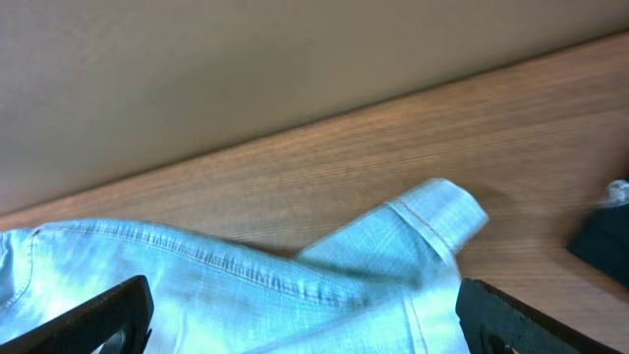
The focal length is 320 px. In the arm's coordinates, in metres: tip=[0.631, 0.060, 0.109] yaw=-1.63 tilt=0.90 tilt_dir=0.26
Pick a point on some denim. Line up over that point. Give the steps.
Denim: pixel (357, 298)
Going straight down, the gripper lands at: (379, 304)
Offset right in the image ~ -0.013 m
Offset up in the image ~ 0.004 m
Image right, in the arm's axes = (cos(yaw), sin(yaw)) = (cos(-1.63), sin(-1.63)) = (-0.059, -0.998)
Image up, in the arm's axes = (-sin(yaw), cos(yaw)) = (0.998, -0.059)
Move = offset right * image right + offset up * image up = -0.013 * (-0.059, -0.998) + 0.004 * (0.998, -0.059) = (0.005, 0.013) m
Goal = tip + move = (0.631, 0.060) + (0.005, 0.013) = (0.636, 0.073) m
Distance to move = sqrt(0.005**2 + 0.013**2) = 0.014 m
Lined up to begin with (within 0.02 m)? 0.014 < 0.02, so yes
